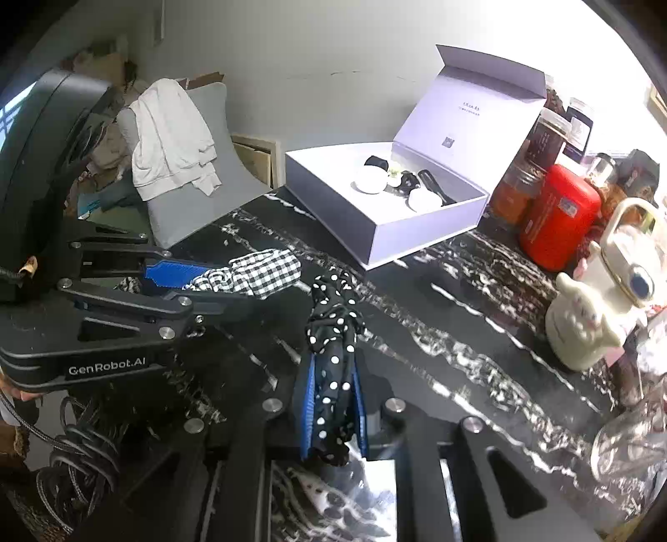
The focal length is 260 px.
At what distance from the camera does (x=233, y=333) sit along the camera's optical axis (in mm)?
212

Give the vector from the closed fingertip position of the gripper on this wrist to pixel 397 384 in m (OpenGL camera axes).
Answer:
(0.051, -0.040, -0.061)

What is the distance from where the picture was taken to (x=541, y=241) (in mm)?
287

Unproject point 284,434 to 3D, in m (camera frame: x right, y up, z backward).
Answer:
(-0.014, -0.044, -0.067)

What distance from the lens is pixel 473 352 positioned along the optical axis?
210 mm

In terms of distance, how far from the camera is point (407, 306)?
0.244m

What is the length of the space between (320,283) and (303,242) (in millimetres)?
174

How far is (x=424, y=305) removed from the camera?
0.245 m

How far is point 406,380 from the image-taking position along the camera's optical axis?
192 millimetres

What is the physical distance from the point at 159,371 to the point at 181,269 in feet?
0.283

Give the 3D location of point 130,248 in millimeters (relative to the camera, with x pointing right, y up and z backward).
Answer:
(-123, 25, -120)

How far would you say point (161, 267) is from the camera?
5.26 inches

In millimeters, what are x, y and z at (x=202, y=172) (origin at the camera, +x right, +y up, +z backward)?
(-465, 418, -775)

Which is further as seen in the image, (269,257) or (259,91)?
(259,91)

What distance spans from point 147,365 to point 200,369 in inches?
4.96

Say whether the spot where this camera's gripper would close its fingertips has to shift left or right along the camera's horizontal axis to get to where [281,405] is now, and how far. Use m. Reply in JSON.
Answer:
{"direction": "left", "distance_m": 0.018}

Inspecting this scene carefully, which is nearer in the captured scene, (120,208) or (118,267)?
(118,267)

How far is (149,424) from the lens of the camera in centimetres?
14.6

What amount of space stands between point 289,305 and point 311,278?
0.132ft

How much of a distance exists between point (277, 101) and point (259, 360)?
35.86 inches

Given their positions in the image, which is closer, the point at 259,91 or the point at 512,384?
the point at 512,384

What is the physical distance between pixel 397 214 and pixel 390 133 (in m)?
0.384

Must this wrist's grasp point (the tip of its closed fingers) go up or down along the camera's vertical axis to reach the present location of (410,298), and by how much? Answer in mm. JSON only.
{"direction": "up", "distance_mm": 27}

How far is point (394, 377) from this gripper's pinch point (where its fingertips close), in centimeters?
8.9

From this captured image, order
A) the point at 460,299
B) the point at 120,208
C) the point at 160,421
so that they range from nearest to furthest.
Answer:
the point at 160,421, the point at 460,299, the point at 120,208

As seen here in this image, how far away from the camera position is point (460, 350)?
211 mm

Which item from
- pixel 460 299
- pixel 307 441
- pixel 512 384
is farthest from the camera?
pixel 460 299
